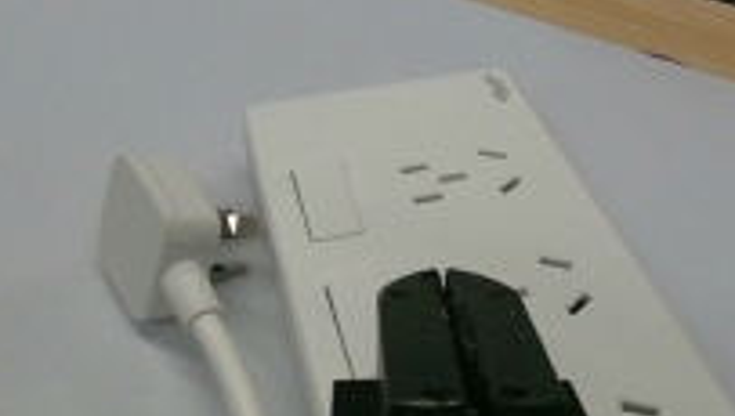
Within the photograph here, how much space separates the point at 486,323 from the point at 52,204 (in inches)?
7.64

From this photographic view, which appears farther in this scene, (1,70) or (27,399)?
(1,70)

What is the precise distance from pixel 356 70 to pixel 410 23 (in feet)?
0.13

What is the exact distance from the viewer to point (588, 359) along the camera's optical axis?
0.557 feet

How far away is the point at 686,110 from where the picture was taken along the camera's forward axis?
0.28 m

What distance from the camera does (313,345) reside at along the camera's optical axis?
174mm

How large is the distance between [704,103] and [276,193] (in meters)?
0.16

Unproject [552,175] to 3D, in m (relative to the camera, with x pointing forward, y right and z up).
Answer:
(0.216, 0.050, 0.008)

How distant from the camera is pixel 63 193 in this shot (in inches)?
9.87

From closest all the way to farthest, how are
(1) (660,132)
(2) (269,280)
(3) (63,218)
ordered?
(2) (269,280)
(3) (63,218)
(1) (660,132)

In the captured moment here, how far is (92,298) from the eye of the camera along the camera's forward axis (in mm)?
218

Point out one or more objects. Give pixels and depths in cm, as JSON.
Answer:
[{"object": "plug", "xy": [153, 236], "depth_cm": 19.3}]

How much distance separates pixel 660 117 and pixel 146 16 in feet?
0.67

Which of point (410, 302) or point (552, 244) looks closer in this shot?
point (410, 302)

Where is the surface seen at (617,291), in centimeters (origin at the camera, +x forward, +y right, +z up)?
(18.4, 5.9, -2.0)

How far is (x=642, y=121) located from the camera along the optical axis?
0.27 meters

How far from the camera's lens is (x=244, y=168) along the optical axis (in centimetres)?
25.9

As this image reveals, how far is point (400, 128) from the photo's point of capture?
0.762 ft
